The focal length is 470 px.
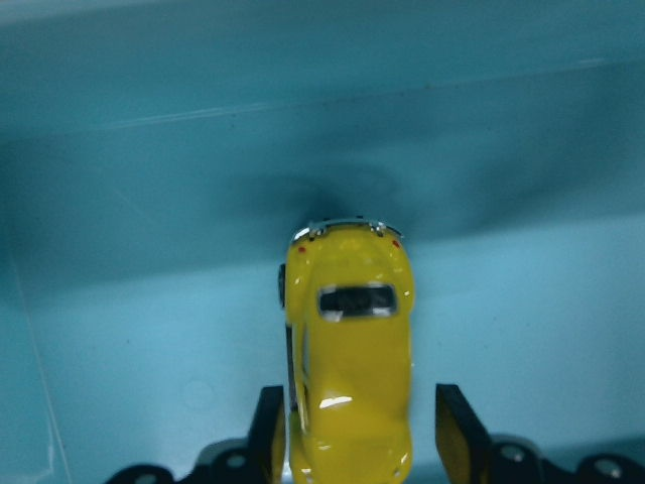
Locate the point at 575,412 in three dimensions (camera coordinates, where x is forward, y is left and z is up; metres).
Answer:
(0.200, -0.107, -0.075)

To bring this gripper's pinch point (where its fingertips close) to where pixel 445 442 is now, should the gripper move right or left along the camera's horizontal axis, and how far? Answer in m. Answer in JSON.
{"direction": "right", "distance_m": 0.024}

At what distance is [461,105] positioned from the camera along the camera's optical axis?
0.581ft

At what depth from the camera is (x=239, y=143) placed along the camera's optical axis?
0.586 feet

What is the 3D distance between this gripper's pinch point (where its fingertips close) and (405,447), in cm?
1.8

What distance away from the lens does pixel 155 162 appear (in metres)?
0.180

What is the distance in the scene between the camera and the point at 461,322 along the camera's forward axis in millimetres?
194

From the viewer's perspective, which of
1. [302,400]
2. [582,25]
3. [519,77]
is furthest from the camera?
[519,77]

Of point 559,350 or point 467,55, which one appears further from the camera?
point 559,350

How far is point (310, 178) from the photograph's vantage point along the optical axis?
0.595 feet

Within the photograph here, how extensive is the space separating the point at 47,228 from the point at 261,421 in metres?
0.122

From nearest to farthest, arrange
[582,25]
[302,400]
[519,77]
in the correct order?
[582,25], [302,400], [519,77]

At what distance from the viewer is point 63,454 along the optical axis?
202 millimetres

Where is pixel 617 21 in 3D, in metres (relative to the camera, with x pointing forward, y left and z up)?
(0.132, -0.083, 0.062)

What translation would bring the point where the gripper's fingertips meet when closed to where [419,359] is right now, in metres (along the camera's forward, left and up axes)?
(0.037, -0.028, 0.009)

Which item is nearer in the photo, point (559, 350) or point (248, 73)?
point (248, 73)

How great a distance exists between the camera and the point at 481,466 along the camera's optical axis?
113mm

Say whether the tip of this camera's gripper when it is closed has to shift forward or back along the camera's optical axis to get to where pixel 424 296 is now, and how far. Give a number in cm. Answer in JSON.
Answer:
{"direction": "forward", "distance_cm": 3.2}

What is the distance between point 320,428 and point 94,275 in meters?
0.110

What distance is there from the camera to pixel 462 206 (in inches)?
7.26

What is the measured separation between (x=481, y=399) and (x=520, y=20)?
0.149 metres

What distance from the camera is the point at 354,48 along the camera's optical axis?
0.126 m

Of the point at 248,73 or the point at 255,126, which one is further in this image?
the point at 255,126

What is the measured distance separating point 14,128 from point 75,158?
0.022m

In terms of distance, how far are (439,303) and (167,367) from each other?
11.7 centimetres

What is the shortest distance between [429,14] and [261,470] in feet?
0.372

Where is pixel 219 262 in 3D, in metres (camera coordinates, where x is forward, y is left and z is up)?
(0.188, 0.044, -0.010)
